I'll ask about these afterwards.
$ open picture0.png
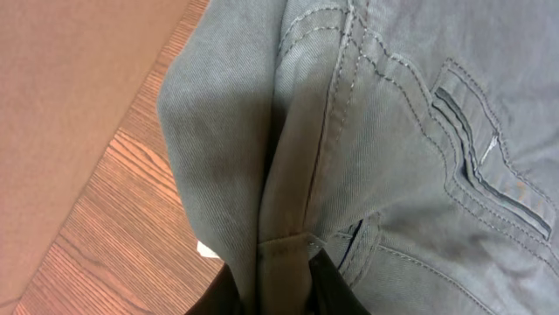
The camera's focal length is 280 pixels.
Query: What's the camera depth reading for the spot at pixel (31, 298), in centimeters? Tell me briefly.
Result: About 39.9 centimeters from the camera.
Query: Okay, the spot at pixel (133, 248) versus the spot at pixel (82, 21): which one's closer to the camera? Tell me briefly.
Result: Looks like the spot at pixel (82, 21).
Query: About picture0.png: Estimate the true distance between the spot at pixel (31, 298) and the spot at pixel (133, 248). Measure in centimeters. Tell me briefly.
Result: 18.7 centimeters
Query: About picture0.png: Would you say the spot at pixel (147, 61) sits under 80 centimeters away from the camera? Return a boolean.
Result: True
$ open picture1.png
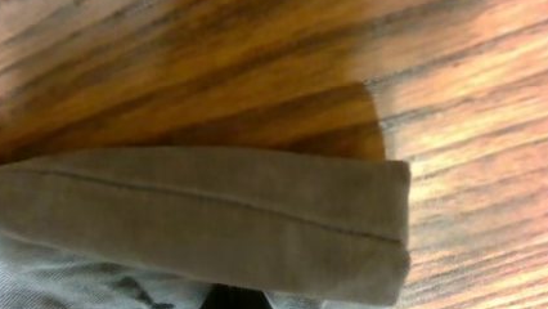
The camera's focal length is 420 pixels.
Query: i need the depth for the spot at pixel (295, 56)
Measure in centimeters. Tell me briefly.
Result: About 6.6 centimeters from the camera.
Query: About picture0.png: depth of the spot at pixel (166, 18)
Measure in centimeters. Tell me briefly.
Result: Looks like 39.0 centimeters.
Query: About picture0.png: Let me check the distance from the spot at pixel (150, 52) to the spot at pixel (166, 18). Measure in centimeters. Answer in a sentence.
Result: I get 5.2 centimeters.
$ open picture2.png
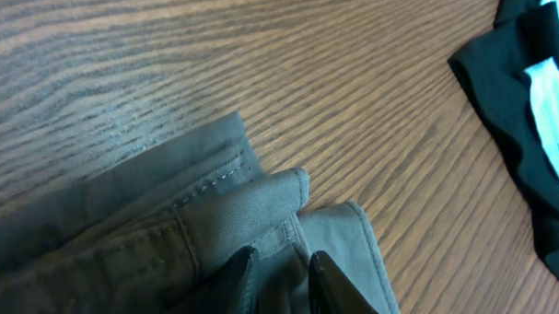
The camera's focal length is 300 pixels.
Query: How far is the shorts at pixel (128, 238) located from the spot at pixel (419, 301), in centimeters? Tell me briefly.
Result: ~13.5 centimeters
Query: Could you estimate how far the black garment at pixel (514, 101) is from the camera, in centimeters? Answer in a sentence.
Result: Its depth is about 20.2 centimeters.
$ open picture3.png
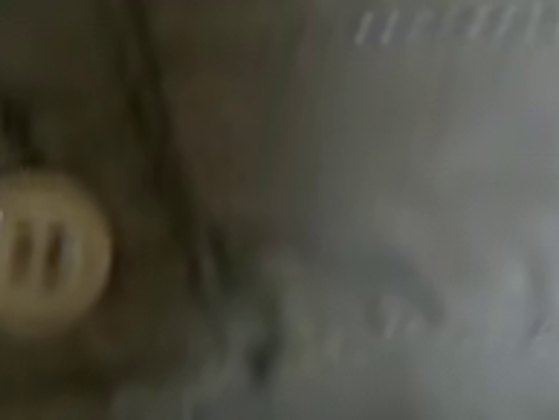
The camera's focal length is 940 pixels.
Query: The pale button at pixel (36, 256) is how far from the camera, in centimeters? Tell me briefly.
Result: Approximately 11.2 centimeters.
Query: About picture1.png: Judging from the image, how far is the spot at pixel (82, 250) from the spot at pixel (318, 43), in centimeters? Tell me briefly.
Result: Around 5.6 centimeters, point to point.
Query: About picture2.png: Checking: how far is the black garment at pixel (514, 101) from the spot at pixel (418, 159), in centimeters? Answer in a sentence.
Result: That's roughly 10.8 centimeters.
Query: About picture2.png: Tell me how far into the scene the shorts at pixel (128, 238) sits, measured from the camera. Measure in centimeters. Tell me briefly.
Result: 8.7 centimeters, roughly.
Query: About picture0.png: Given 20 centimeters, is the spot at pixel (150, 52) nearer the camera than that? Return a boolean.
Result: False
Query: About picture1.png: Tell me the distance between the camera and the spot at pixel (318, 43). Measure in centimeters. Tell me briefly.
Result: Roughly 6.6 centimeters.
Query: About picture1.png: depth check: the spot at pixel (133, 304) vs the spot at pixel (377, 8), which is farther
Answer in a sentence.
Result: The more distant is the spot at pixel (133, 304).
